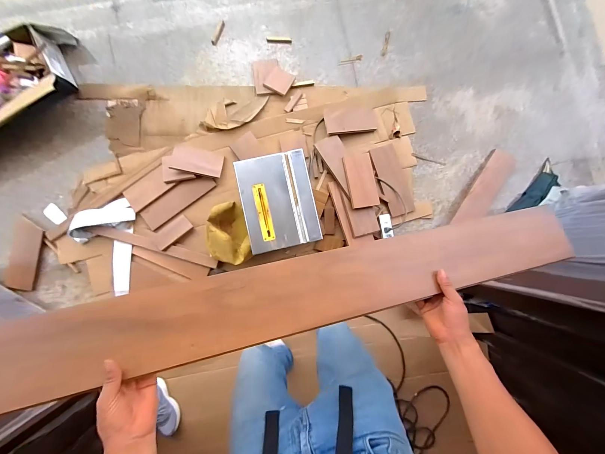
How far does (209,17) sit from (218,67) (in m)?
0.270

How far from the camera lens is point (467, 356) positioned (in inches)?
17.88

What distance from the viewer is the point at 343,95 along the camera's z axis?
1327mm

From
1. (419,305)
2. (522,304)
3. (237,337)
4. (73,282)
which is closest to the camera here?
(237,337)

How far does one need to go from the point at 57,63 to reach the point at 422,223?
1.880 metres

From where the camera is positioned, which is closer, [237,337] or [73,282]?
[237,337]

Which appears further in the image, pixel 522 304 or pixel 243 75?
pixel 243 75

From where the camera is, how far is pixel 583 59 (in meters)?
1.454

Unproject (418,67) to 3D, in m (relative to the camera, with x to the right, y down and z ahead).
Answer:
(0.595, -0.822, 1.356)

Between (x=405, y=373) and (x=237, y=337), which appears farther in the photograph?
(x=405, y=373)

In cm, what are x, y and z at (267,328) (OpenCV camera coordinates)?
(-6.2, 17.8, 46.3)

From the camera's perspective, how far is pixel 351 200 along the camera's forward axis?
1264 mm

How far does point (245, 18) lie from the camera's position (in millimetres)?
1339

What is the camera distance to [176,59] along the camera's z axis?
129.8cm

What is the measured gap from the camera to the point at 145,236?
4.158ft

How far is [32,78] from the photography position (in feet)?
3.870

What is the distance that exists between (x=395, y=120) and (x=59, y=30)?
1631 mm

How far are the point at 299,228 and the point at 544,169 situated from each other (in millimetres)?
1337

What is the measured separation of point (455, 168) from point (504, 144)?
0.289 meters

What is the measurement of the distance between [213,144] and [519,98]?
1603 mm

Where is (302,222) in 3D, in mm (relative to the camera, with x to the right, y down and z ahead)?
(-1, -18, 1077)

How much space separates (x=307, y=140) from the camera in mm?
1325

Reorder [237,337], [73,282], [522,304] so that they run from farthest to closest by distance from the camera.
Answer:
[73,282] > [522,304] > [237,337]
